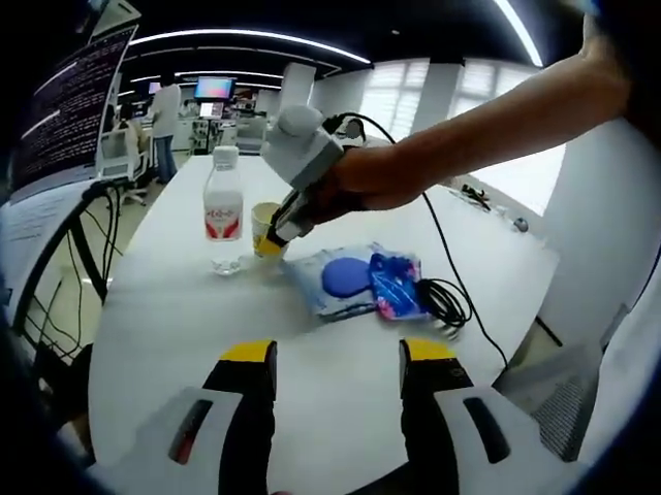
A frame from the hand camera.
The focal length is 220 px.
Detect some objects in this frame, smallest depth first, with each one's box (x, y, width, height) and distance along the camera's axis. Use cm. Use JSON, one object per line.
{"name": "clear plastic bottle", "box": [203, 146, 41, 95], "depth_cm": 22.9}
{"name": "yellow paper cup", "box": [251, 202, 36, 55], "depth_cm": 31.8}
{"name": "blue round object", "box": [321, 257, 49, 42], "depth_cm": 33.2}
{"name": "blue floral pouch", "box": [369, 253, 60, 68], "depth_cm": 35.1}
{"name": "black computer monitor", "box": [194, 77, 40, 25], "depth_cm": 206.3}
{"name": "black computer monitor", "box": [199, 102, 25, 17], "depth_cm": 233.4}
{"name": "white office chair", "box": [235, 117, 32, 39], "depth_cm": 270.2}

